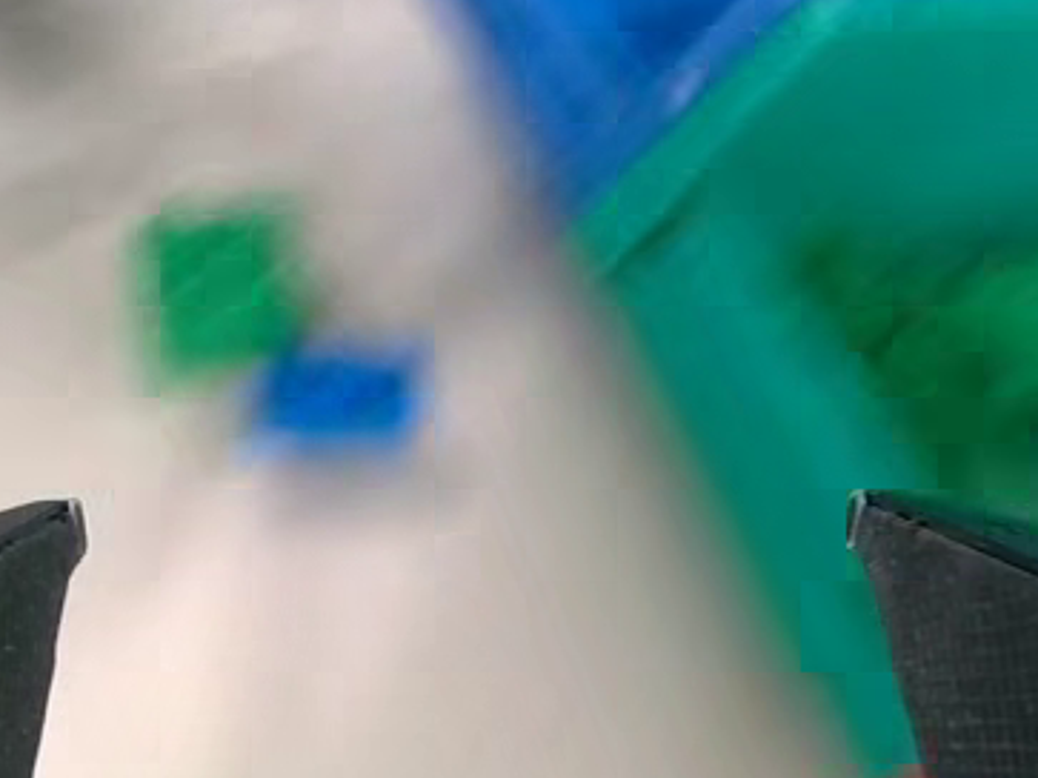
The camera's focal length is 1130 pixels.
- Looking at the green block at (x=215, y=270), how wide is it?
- 0.032 m
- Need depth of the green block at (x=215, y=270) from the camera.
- 0.227 m
